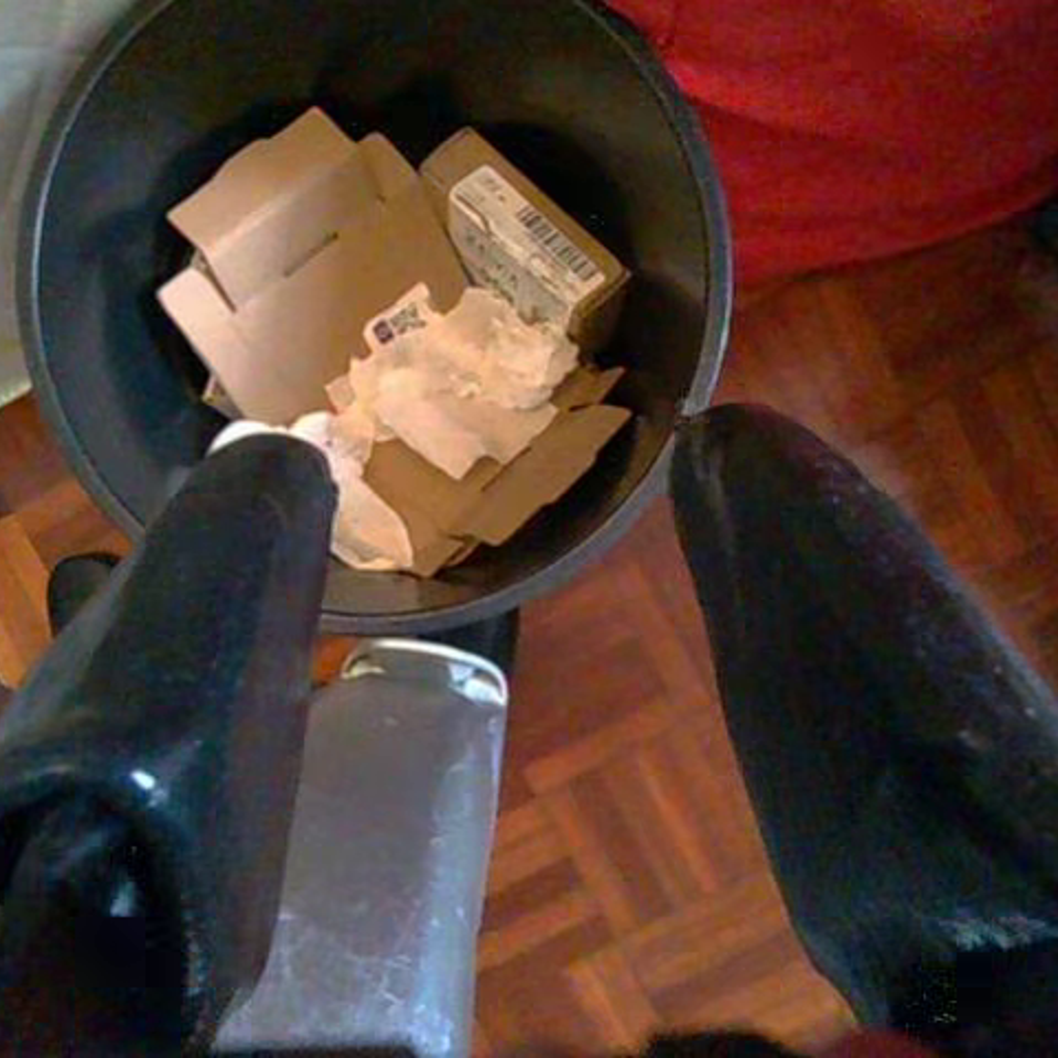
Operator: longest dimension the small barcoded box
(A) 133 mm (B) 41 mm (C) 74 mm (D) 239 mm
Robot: A
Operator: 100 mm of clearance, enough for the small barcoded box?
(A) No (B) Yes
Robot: B
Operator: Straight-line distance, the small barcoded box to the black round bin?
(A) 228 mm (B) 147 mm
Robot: A
